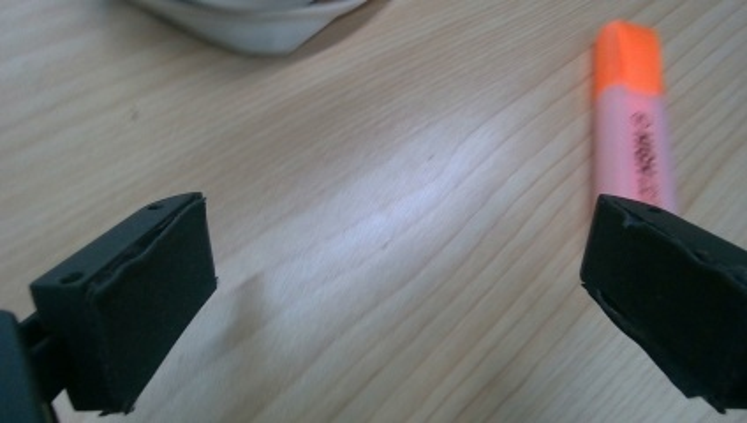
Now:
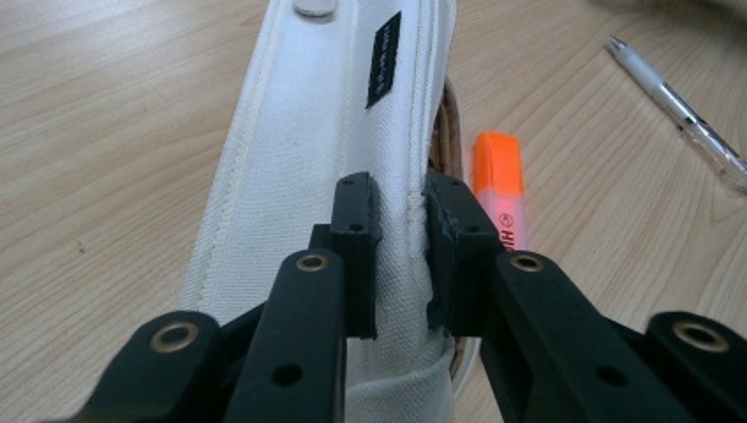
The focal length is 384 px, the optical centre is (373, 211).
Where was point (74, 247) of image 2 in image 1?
[128, 111]
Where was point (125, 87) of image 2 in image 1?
out of view
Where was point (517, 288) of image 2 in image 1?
on the gripper
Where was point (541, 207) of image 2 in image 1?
[681, 119]
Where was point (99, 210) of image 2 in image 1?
[156, 77]
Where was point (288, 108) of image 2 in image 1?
out of view
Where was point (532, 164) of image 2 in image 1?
[669, 71]
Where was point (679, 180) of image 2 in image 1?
out of view
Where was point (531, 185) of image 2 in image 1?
[667, 94]
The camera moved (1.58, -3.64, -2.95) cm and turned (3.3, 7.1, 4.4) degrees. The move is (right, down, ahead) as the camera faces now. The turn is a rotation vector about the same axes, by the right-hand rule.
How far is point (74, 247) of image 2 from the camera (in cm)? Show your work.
In image 1: (128, 111)
Lens distortion: small
Corrected for the turn = (128, 111) rotated by (-3.3, -7.1, -4.4) degrees = (52, 148)
Parallax in y = 148 - 247 = -99 px
Pixels from centre = 148 - 211 = -63 px
Depth = (focal length * move down - pixels from centre * move ahead) / parallax = (384 * (-3.64) - (-63) * (-2.95)) / (-99) = (-1397.76 - 185.85) / (-99) = -1583.61 / (-99) = 16.0 cm
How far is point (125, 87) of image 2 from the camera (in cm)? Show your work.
In image 1: out of view, so can't triangulate
Estimated depth ≈ 20.2 cm
